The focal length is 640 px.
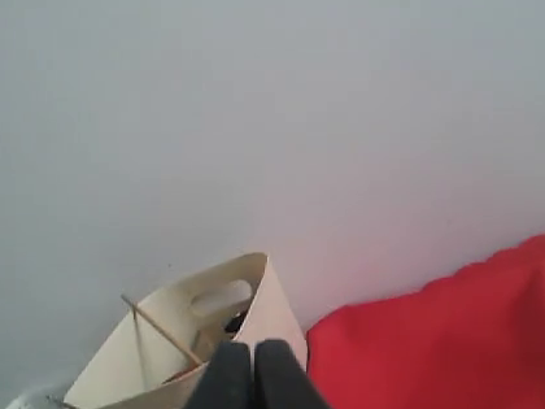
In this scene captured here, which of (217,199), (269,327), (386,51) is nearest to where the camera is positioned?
(269,327)

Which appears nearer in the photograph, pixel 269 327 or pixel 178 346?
pixel 269 327

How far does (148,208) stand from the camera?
0.695m

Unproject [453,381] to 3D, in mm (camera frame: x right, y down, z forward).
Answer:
(152, 149, 548)

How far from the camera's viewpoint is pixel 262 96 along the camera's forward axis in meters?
0.650

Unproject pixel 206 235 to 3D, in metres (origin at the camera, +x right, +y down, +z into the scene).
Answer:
(-0.072, 0.034, 0.702)

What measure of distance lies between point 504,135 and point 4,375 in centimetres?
63.7

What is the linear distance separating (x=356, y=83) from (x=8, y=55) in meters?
0.356

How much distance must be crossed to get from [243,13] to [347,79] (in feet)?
0.396

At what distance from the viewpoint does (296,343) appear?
637mm

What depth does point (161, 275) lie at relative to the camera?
2.365 ft

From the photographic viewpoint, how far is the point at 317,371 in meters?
0.624

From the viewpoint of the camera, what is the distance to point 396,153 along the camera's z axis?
662 mm

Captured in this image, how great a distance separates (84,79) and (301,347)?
35.3 centimetres

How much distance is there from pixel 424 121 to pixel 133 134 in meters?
0.300

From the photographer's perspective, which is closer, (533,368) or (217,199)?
(533,368)

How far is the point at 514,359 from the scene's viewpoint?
53.6 centimetres

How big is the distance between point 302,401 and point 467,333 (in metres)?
0.543

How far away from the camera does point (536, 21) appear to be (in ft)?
2.024

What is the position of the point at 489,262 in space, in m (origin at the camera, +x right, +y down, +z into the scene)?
(0.225, 0.061, 0.680)

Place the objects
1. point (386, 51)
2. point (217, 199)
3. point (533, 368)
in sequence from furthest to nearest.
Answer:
point (217, 199)
point (386, 51)
point (533, 368)

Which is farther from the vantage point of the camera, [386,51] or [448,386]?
[386,51]

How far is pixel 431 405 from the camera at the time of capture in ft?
1.747
